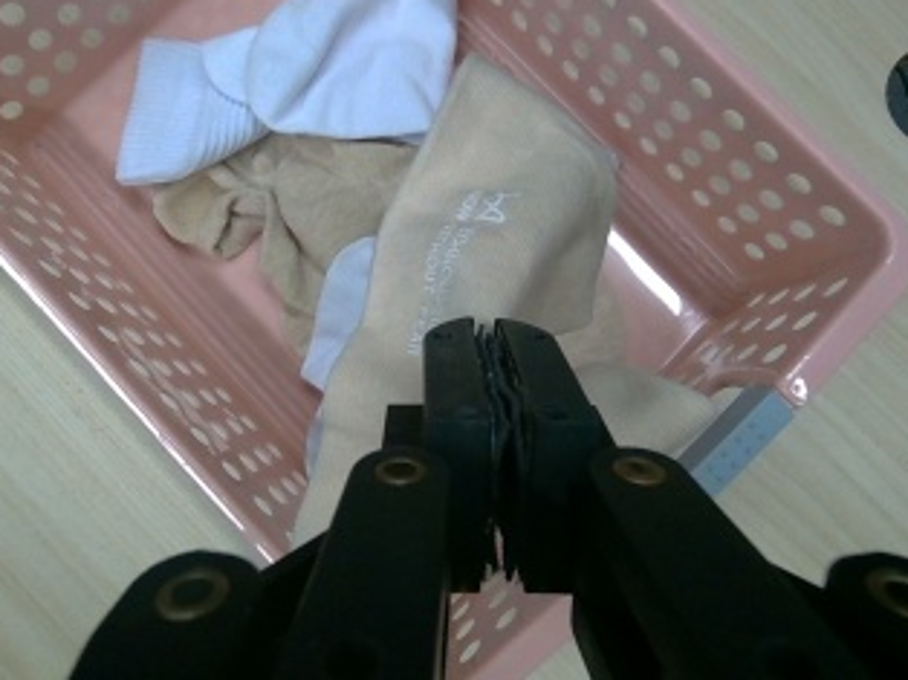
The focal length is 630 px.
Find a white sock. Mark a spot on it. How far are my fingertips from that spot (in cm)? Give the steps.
Where the fingertips would meet: pixel (479, 369), depth ~ 11.2 cm
White sock: pixel (189, 125), depth ~ 25.7 cm
Forward = object depth - fingertip depth = 25.7 - 11.2 = 14.5 cm
Right of the fingertips ~ -10.7 cm
Down from the fingertips ~ -9.1 cm
Distance = sqrt(forward**2 + right**2 + down**2) = sqrt(14.5**2 + (-10.7)**2 + (-9.1)**2) = 20.2 cm
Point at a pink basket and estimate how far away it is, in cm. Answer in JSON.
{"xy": [761, 256], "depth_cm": 24.9}
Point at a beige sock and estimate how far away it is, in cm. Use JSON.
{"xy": [305, 189], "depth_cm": 25.6}
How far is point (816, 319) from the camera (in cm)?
19.7
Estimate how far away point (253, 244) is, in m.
0.273
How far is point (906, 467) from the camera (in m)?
0.266
